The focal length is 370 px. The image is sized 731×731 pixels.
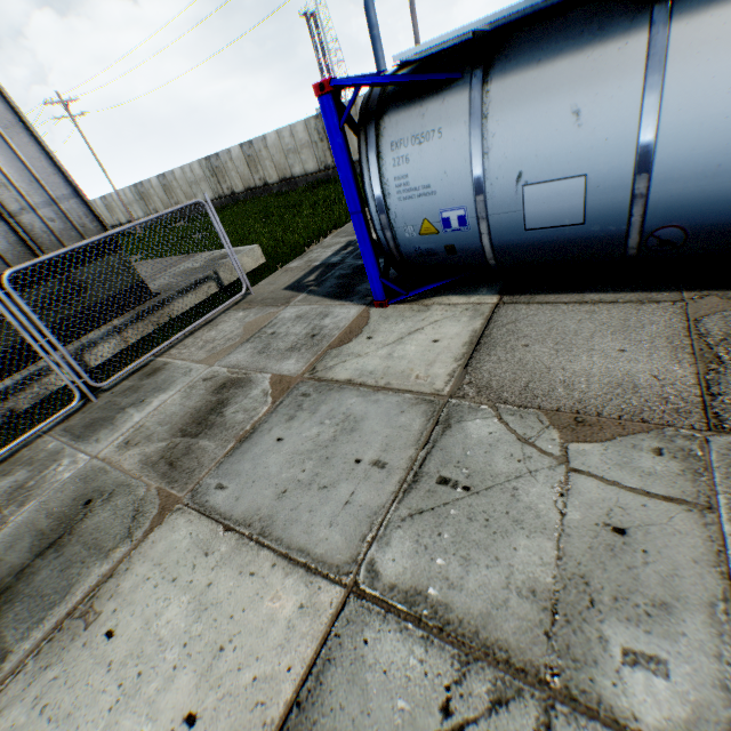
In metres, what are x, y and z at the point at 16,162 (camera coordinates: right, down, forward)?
(-6.72, -3.91, 7.04)

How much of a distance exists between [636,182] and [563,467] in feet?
9.43

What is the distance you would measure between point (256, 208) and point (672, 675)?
2375 cm

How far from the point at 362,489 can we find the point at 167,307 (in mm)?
7440

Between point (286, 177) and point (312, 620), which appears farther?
point (286, 177)

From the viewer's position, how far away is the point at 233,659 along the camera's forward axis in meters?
2.30

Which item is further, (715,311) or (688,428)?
(715,311)

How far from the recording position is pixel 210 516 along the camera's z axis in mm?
3314

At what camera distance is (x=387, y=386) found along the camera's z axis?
4.18 metres

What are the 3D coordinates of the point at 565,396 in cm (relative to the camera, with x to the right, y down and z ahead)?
(183, 29, 333)

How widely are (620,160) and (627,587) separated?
363 centimetres

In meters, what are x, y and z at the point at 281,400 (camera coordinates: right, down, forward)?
(-1.04, 0.43, 4.54)

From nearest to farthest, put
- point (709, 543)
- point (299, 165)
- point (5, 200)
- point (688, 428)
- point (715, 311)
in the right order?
1. point (709, 543)
2. point (688, 428)
3. point (715, 311)
4. point (5, 200)
5. point (299, 165)

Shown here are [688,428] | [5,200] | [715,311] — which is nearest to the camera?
[688,428]

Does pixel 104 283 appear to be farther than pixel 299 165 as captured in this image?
No

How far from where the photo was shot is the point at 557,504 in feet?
8.36

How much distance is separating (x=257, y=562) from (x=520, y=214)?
4385mm

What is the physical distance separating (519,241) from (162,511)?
4908mm

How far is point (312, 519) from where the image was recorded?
3.00m

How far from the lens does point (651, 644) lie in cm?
184

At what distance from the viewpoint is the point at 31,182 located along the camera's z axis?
283 inches

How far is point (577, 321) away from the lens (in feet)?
13.8

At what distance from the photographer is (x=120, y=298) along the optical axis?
831 cm
